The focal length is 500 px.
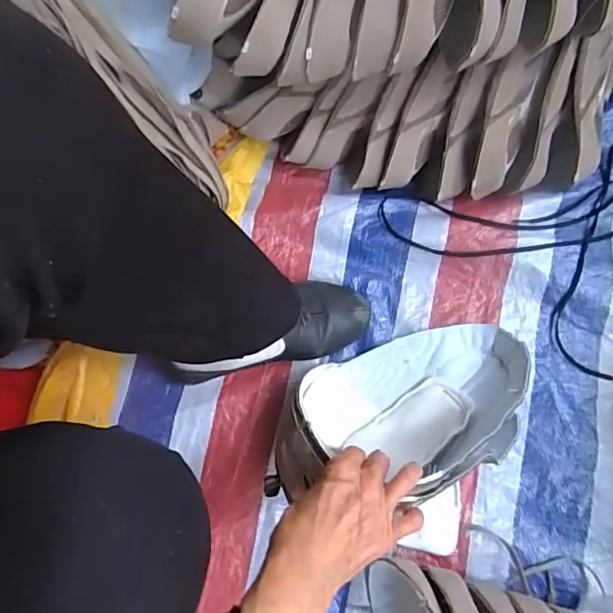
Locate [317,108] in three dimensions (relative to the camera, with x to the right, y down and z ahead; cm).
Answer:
(1.3, -22.9, 57.5)

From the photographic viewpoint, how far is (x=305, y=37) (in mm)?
441

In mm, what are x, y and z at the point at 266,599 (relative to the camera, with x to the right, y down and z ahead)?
(-26, 186, 317)

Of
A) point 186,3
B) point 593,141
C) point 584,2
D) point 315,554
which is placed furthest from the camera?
point 593,141

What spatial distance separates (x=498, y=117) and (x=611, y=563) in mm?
495

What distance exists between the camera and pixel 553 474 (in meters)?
0.553

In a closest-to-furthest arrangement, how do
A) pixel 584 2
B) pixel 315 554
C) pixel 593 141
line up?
pixel 315 554 → pixel 584 2 → pixel 593 141

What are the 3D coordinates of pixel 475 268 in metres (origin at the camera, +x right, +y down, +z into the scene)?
(0.208, -0.046, 0.614)

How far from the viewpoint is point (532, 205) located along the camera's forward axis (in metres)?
0.609

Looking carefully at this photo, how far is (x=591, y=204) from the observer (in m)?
0.616

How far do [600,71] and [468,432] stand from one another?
1.400ft

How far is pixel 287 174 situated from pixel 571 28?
349mm

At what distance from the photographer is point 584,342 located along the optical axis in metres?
0.592

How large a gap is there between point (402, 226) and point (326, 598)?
1.391 ft

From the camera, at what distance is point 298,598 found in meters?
0.324

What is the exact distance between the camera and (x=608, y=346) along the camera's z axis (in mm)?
589

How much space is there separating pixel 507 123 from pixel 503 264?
16.2 centimetres

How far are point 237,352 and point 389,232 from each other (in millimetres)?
269

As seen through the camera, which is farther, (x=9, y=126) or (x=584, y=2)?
(x=584, y=2)

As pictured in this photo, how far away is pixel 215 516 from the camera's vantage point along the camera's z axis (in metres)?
0.571

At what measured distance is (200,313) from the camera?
1.115 feet

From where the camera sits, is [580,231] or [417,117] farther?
[580,231]

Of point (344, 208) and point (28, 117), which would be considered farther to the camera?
point (344, 208)
